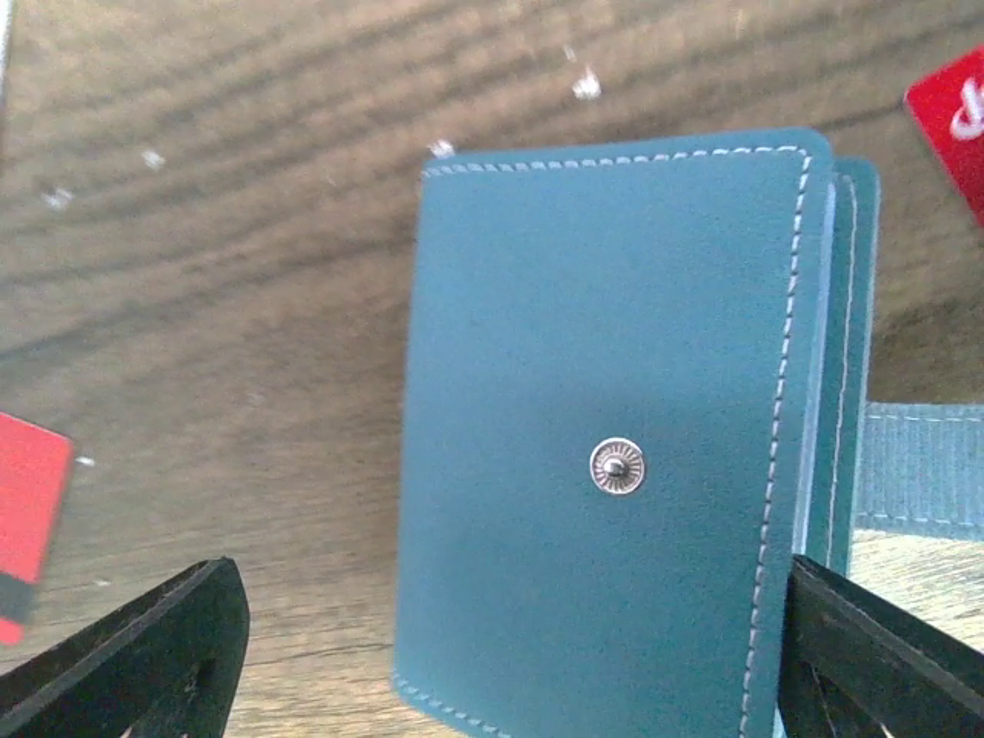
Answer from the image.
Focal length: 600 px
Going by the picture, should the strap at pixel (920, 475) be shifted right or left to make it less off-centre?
left
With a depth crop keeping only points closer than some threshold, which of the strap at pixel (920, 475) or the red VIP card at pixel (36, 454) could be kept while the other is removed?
the strap
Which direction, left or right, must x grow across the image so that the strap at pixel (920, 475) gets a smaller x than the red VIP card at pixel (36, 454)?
left
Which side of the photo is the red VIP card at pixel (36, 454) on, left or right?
left
